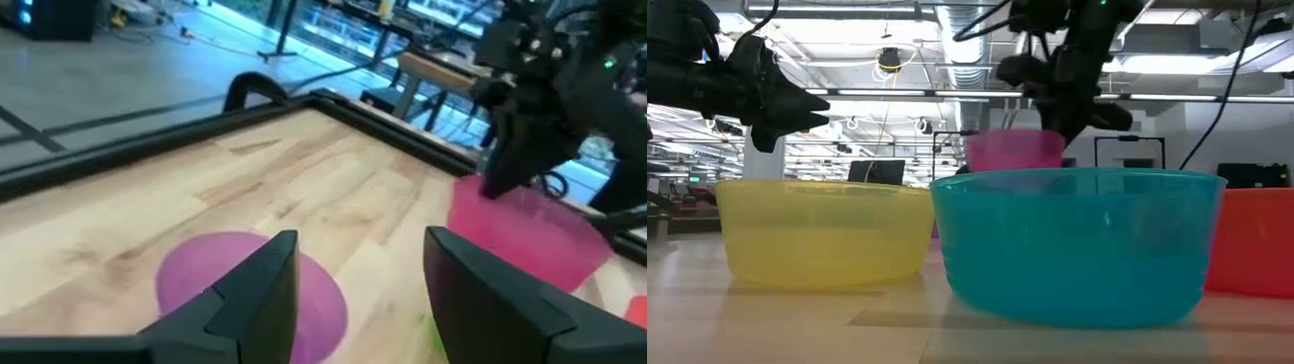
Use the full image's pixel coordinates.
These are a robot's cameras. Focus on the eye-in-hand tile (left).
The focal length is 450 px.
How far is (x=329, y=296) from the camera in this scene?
0.308 metres

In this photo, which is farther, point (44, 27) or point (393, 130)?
point (44, 27)

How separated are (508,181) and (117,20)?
4134 millimetres

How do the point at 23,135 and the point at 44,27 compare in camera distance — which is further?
the point at 44,27

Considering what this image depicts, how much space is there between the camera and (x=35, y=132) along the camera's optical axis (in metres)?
2.065

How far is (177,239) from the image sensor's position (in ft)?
1.196

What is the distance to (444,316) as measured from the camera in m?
0.092

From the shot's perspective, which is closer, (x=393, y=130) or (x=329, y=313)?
(x=329, y=313)

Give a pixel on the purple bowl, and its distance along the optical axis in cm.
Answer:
(323,310), 31.0 cm

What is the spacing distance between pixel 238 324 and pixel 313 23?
13.544ft

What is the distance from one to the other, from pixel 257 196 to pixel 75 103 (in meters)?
2.423

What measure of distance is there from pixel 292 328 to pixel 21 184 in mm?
341

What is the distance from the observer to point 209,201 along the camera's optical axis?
1.426 ft

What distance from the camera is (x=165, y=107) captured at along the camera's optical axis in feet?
9.215

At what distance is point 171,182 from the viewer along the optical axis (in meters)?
0.439

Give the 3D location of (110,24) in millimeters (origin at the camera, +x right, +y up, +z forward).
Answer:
(-1827, 1351, 3771)

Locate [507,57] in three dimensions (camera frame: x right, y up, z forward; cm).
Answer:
(14.3, 9.6, 34.7)

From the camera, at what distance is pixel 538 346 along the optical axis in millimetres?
61
